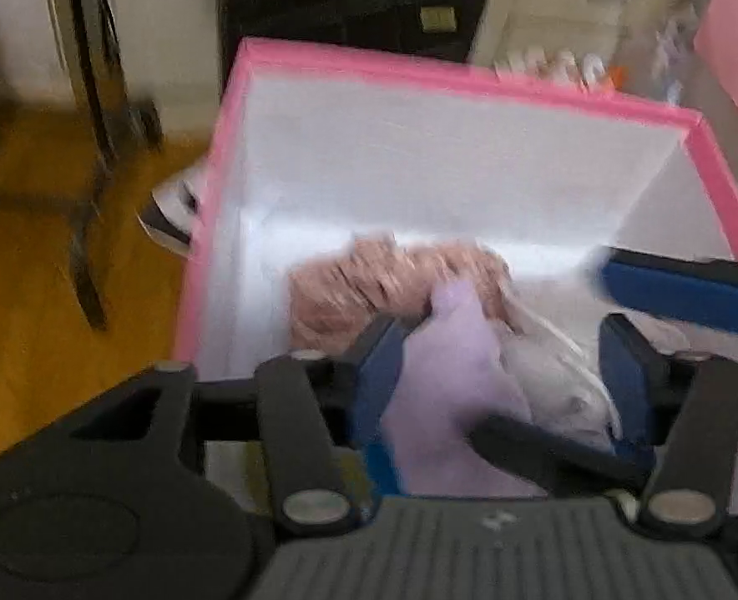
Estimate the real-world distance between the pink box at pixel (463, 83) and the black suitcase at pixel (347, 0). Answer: roughly 54 cm
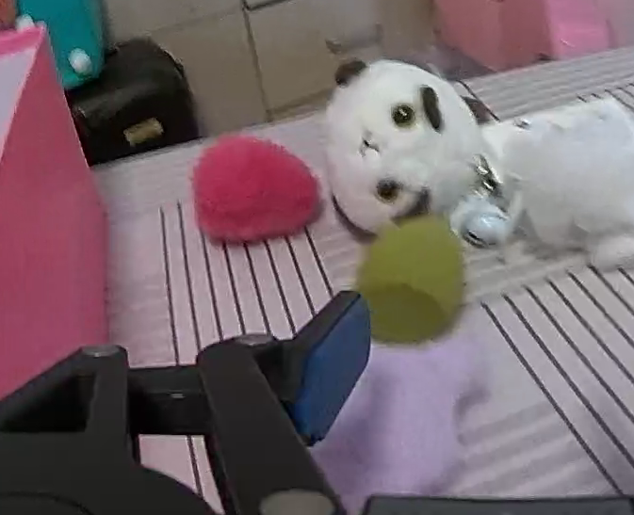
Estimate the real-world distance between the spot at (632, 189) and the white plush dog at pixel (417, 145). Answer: roughly 9 cm
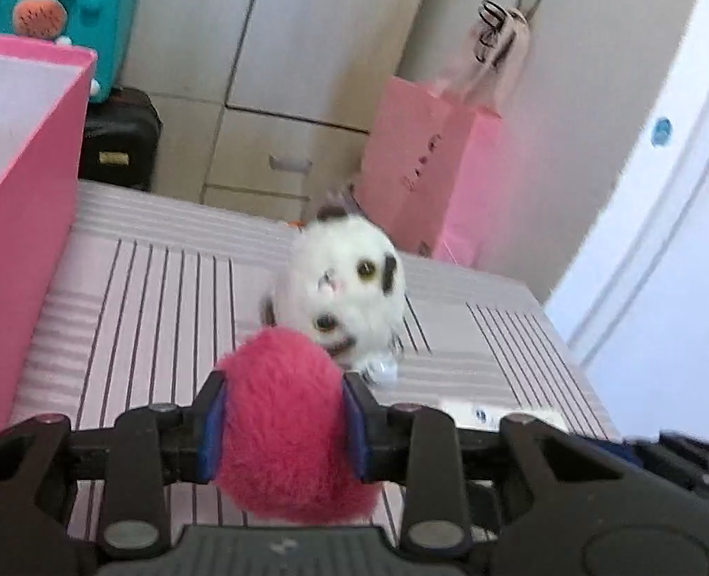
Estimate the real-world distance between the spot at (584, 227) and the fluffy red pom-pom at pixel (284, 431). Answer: roughly 58 cm
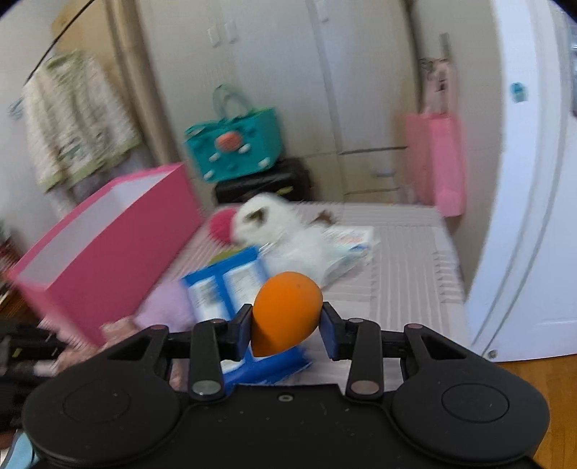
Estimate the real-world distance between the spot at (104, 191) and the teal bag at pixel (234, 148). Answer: roughly 53 cm
